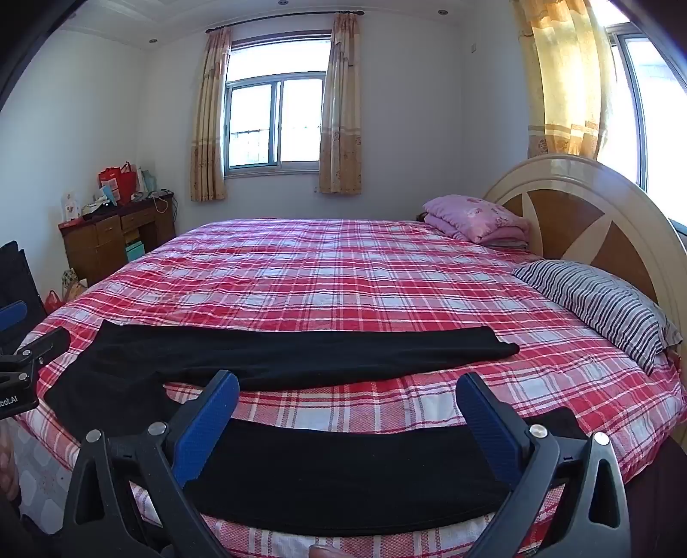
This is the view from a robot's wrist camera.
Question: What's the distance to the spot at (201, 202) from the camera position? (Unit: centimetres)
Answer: 214.0 centimetres.

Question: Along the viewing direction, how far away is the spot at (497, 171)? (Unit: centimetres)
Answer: 142.2 centimetres.

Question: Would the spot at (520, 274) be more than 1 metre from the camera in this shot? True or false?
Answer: False.

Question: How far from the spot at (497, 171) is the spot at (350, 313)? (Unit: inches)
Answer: 63.0 inches.

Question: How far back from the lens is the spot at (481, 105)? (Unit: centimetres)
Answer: 144.9 centimetres.

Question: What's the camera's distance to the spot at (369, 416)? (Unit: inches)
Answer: 11.7 inches.

